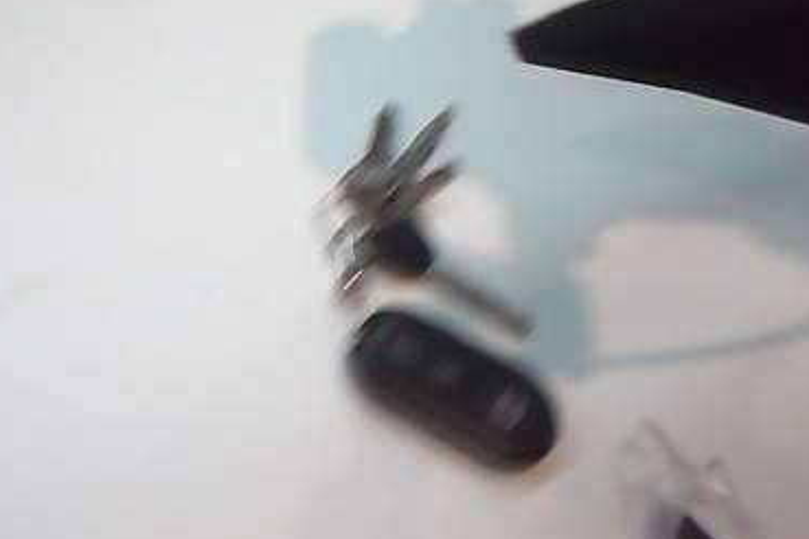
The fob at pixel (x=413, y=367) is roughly 2.9 centimeters across.
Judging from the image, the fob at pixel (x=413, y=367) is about 6.8 centimeters long.
